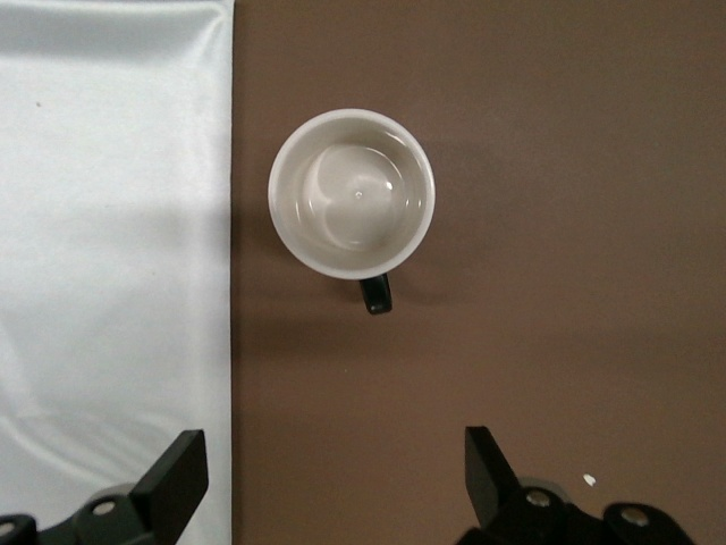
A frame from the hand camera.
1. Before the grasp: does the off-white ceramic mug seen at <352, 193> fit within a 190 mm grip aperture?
yes
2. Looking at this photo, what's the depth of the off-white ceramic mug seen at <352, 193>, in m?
0.334 m
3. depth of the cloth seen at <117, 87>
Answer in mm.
330 mm
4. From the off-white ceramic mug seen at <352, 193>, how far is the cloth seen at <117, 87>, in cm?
19.6 cm
